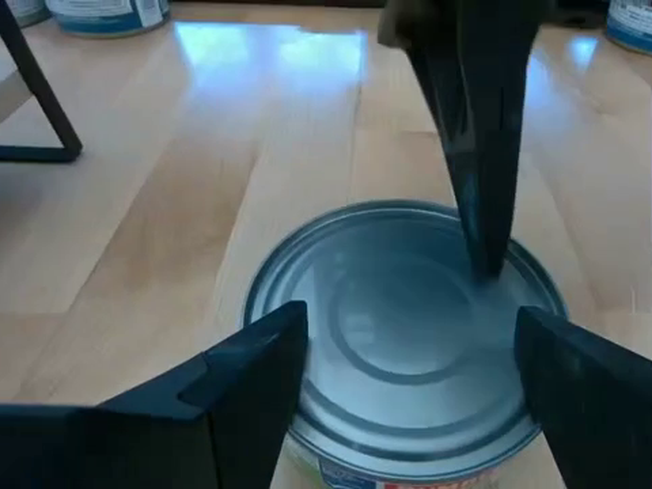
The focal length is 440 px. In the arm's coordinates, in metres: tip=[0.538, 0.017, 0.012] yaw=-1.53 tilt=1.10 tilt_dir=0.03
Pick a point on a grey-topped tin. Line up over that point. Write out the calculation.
Grey-topped tin: at (402, 326)
Spot straight below the gripper: (410, 336)
Error right in the image ≈ -0.002 m
Error up in the image ≈ 0.003 m
Image right, in the arm's axes = (cos(yaw), sin(yaw)) = (cos(-1.53), sin(-1.53)) = (0.041, -0.999)
Image up, in the arm's axes = (-sin(yaw), cos(yaw)) = (0.999, 0.041)
Move = error right · image right + error up · image up = -0.002 · (0.041, -0.999) + 0.003 · (0.999, 0.041) = (0.003, 0.002) m
Goal = tip + move = (0.538, 0.017) + (0.003, 0.002) = (0.541, 0.019) m
Distance to move = √(0.003² + 0.002²) = 0.004 m
Lined up before the move (within 0.02 m)? 0.004 < 0.02, so yes
